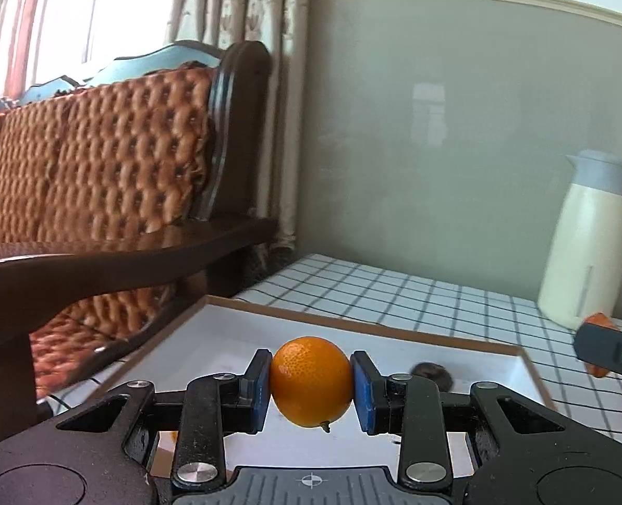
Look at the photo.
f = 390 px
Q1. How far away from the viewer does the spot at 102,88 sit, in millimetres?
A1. 750

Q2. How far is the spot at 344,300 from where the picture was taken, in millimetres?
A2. 550

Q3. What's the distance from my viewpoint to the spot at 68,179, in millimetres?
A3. 766

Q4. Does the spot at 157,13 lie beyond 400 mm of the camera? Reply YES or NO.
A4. YES

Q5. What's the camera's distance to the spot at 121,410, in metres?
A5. 0.081

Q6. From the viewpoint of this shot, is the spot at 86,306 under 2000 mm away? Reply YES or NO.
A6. YES

